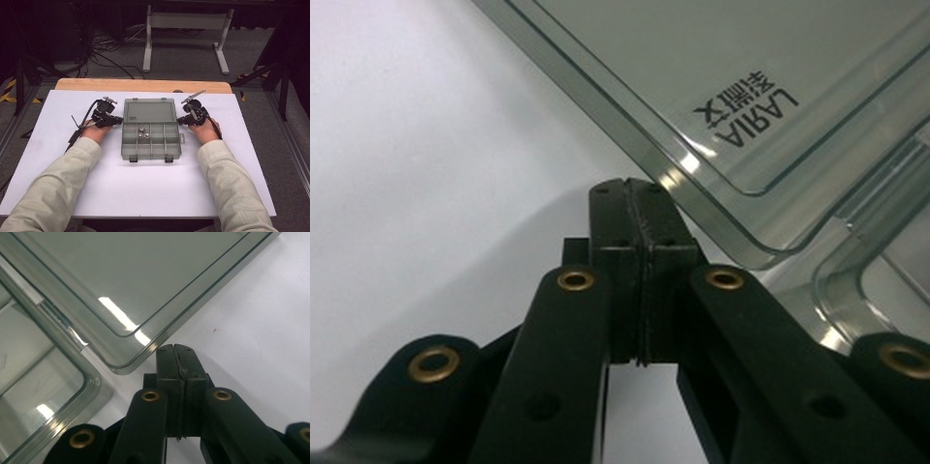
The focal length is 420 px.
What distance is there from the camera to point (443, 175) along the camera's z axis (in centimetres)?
10.6

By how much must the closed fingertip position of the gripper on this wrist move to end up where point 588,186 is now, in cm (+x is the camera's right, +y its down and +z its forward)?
(-1.2, -1.4, 0.2)

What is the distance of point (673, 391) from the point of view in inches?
3.86

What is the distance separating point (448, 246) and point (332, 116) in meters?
0.047

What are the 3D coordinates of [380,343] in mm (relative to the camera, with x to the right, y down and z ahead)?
(-53, 25, 90)

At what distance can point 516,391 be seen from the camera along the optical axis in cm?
5.3

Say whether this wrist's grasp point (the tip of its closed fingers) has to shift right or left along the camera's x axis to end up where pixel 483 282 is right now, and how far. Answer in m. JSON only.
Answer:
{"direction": "left", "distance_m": 0.036}

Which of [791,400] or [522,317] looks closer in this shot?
[791,400]

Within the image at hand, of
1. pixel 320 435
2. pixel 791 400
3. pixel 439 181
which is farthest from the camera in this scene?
pixel 439 181

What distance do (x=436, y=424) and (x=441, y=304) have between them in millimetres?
51

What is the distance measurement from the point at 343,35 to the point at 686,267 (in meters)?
0.112

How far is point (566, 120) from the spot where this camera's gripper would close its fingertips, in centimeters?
3.9

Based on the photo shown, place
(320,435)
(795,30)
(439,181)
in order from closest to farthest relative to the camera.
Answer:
1. (320,435)
2. (439,181)
3. (795,30)

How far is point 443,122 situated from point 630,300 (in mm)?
71

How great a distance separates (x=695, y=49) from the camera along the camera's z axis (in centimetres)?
13.2

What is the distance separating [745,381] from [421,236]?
80 mm

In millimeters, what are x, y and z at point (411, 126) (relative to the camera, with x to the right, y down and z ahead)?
(-55, -28, 108)

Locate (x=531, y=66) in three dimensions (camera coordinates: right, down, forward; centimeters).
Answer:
(-2.6, -4.9, 12.2)

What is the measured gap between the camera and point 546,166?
4.46 inches

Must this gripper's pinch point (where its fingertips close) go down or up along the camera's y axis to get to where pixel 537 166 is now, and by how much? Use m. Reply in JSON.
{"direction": "up", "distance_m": 0.020}

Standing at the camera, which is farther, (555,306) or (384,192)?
(384,192)

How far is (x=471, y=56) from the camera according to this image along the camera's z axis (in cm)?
11.9

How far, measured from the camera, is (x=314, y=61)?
0.352ft

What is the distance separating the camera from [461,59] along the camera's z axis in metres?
0.118

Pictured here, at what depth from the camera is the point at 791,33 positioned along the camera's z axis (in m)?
0.145

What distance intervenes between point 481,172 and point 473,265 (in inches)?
0.98

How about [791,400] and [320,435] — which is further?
[320,435]
